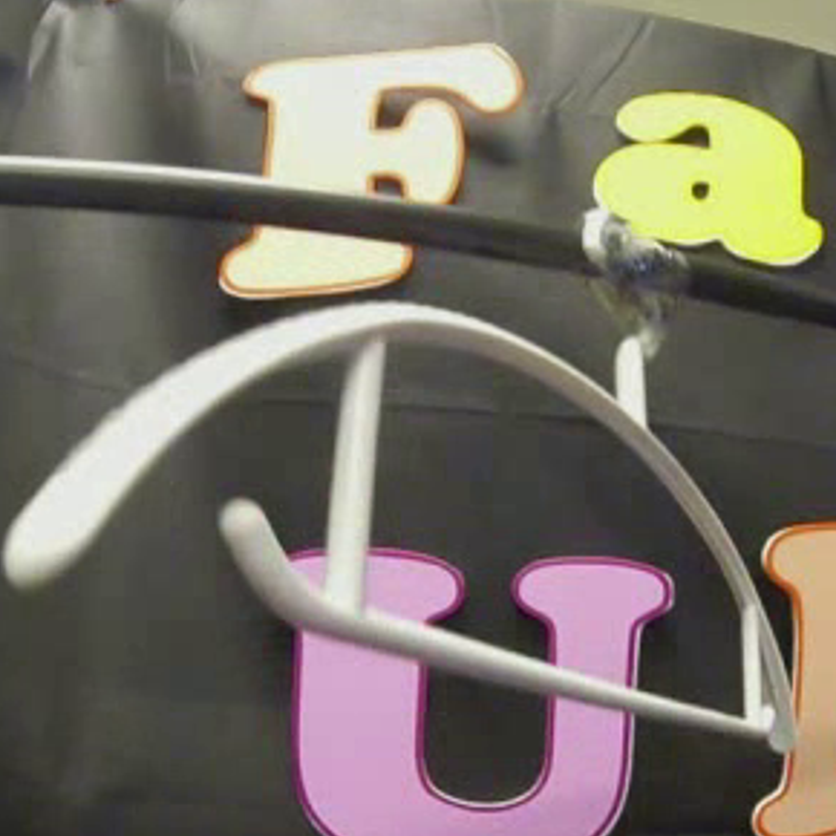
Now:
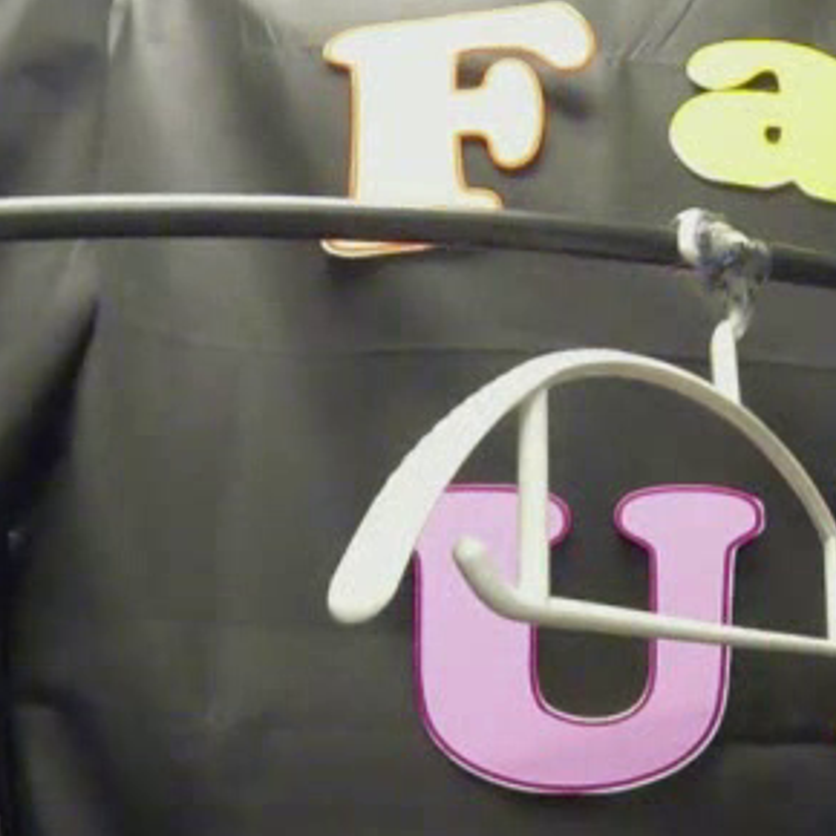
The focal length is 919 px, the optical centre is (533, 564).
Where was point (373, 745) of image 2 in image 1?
[246, 825]
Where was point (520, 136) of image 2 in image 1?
[436, 179]
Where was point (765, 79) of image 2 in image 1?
[696, 133]
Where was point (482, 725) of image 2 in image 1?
[365, 806]
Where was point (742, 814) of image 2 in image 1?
out of view
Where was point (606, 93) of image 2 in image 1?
[531, 141]
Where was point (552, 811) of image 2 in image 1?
out of view
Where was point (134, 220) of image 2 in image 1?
out of view
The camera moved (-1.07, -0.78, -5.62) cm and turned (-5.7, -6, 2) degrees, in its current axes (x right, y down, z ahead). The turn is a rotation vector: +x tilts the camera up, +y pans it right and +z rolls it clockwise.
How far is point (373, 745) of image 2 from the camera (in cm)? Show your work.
Same point in image 1: (246, 825)
Lens distortion: too large to triangulate
Estimated depth ~ 68.7 cm
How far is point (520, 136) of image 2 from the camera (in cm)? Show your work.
Same point in image 1: (436, 179)
Lens distortion: too large to triangulate
Estimated depth ~ 75.2 cm
